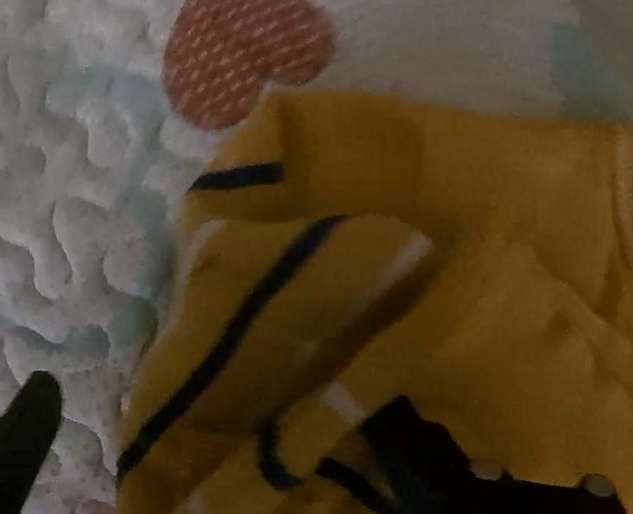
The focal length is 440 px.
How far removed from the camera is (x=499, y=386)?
0.11 meters

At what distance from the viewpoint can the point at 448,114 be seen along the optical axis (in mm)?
117

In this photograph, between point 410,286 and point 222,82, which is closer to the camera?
point 410,286

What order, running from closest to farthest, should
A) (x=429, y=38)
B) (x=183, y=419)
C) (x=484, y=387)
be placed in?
(x=183, y=419), (x=484, y=387), (x=429, y=38)

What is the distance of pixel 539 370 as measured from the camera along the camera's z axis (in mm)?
116

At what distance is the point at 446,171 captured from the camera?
0.12 m

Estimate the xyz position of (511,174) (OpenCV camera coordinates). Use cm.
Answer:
(5.7, -2.3, 11.6)

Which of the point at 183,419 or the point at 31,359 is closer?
the point at 183,419

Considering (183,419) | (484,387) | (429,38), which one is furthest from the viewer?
(429,38)

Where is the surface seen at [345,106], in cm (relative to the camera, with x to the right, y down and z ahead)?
(0.9, -3.9, 11.2)

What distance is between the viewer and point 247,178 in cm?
10.6

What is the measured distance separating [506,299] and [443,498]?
0.198 feet

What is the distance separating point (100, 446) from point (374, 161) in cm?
11.6

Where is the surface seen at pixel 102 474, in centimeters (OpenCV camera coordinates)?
(-6.3, 6.9, 11.3)

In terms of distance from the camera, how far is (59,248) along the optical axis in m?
0.12

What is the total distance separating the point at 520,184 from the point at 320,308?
0.07 m

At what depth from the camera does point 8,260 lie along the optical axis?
11.3cm

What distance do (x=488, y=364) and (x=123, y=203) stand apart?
114mm

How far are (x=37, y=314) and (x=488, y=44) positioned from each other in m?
0.18

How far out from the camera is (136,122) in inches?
4.81

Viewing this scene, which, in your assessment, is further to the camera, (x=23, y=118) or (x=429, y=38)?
(x=429, y=38)

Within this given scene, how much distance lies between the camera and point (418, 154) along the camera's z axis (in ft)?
0.38

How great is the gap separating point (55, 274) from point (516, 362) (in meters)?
0.14
